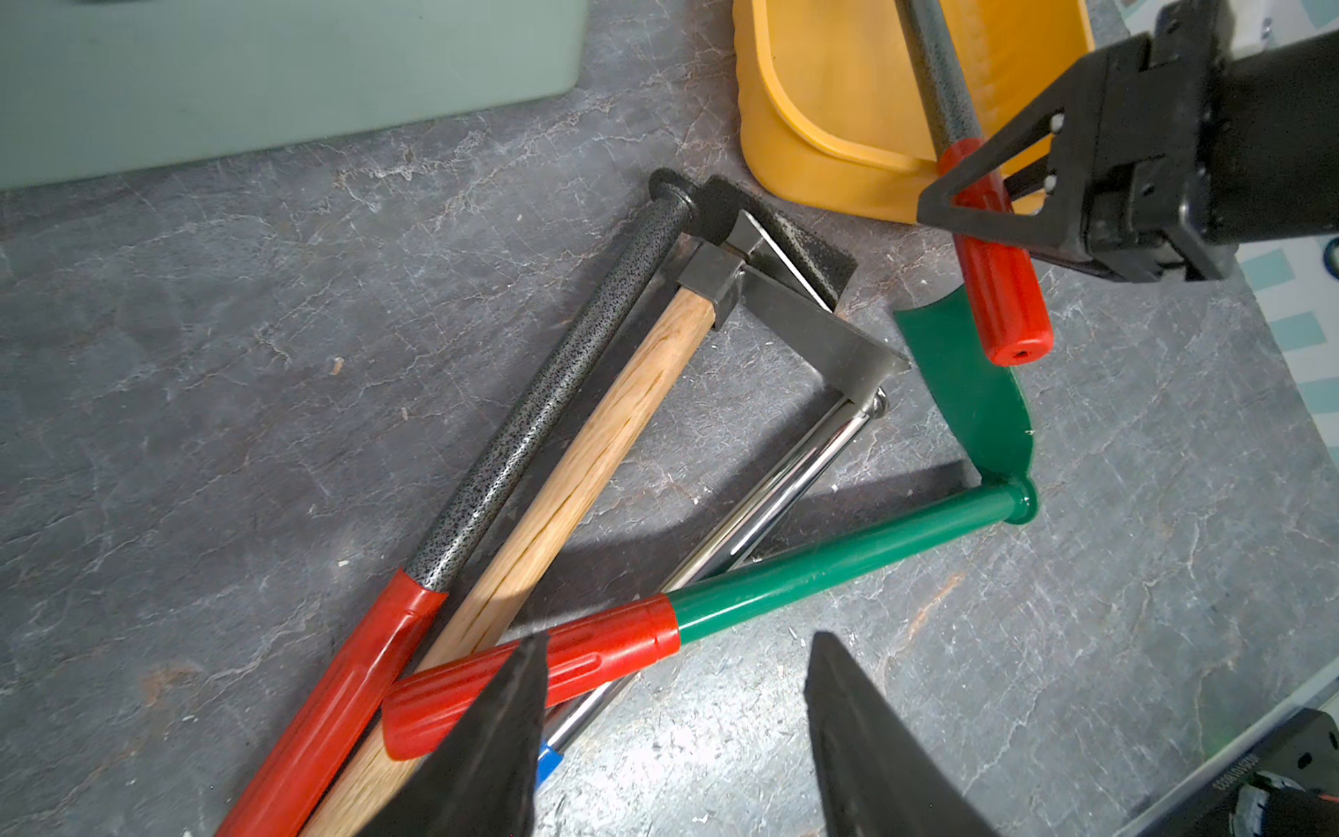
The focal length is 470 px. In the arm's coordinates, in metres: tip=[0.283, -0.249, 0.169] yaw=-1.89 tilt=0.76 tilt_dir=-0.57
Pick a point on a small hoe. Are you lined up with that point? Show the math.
Small hoe: at (1004, 291)
Going straight down, the gripper lands at: (613, 604)
Offset right in the picture ≈ 0.164 m
Offset up in the picture ≈ 0.125 m
Picture right, in the arm's axes = (cos(yaw), sin(yaw)) = (cos(-1.89), sin(-1.89)) = (-0.314, -0.949)
Picture up, in the arm's axes = (-sin(yaw), cos(yaw)) = (0.949, -0.314)
Move = offset right * picture right + offset up * picture up = 0.164 * (-0.314, -0.949) + 0.125 * (0.949, -0.314) = (0.067, -0.195) m
Goal = tip + move = (0.283, -0.249) + (0.067, -0.195) = (0.350, -0.444) m
Distance to move = sqrt(0.067^2 + (-0.195)^2) = 0.206 m
Lined up (within 0.02 m)? 0.206 >= 0.02, so no
